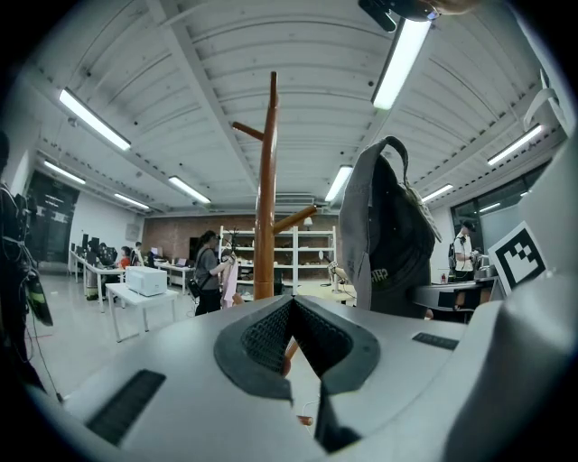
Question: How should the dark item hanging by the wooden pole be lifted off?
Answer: Grip it by its top loop and lift gently

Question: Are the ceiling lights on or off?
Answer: The ceiling lights are on.

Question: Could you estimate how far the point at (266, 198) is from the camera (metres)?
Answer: 0.23 m.

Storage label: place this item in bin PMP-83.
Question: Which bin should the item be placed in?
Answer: The item should be placed in bin PMP-83.

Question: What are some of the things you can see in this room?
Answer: Wooden rack with pegs, dark hanging item, white shelves, tables, people, ceiling lights

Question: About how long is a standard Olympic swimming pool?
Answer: 50 metres

